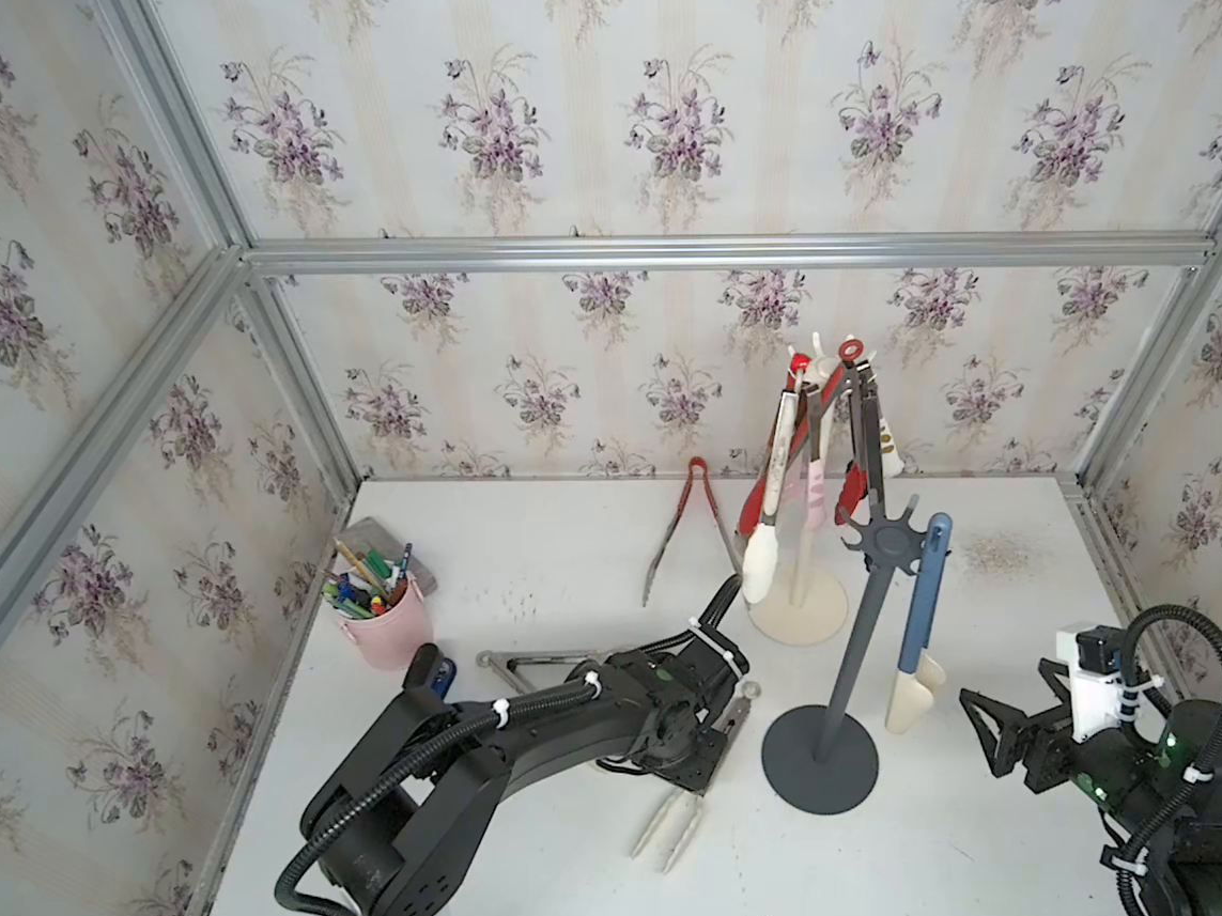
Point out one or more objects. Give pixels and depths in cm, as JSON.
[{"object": "dark grey utensil rack stand", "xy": [820, 760], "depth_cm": 92.7}, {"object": "small white steel tongs", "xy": [891, 466], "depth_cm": 87.4}, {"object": "black silicone tip tongs", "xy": [863, 398], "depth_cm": 77.2}, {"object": "red silicone tip tongs", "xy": [853, 484], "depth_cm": 89.0}, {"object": "pink cat paw tongs", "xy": [813, 439], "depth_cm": 77.4}, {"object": "pink pen holder bucket", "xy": [388, 640], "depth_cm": 94.6}]
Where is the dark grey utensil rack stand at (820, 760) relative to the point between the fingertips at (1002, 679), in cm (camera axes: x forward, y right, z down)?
19.5, -14.1, 12.8
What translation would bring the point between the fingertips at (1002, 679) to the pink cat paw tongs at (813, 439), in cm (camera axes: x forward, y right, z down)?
4.2, -17.1, -23.0
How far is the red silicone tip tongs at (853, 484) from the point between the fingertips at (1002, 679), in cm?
27.4
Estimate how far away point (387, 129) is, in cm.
88.0
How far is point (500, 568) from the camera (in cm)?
113.7
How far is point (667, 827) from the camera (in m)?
0.876
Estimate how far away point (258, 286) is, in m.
0.970
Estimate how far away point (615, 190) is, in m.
0.945
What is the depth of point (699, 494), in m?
1.210
